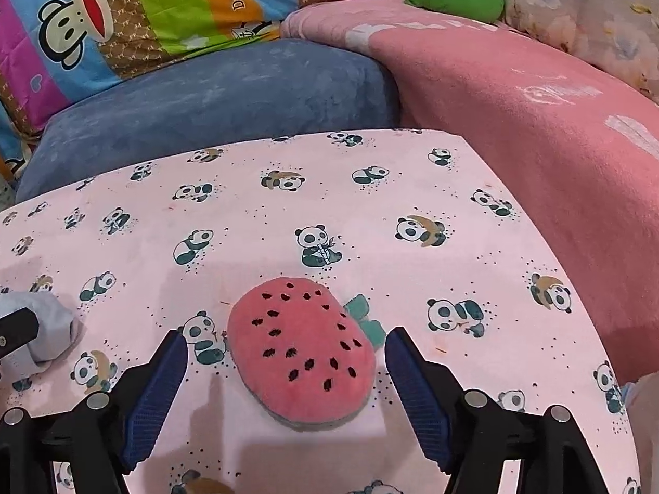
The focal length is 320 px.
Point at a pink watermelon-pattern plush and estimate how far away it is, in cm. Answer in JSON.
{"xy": [302, 353], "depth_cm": 12.5}
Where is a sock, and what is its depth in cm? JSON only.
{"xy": [44, 325], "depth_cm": 15.4}
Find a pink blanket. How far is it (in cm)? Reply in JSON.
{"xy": [544, 137], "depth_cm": 26.3}
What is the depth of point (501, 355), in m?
0.139
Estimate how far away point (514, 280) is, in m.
0.168
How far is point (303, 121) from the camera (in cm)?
52.5
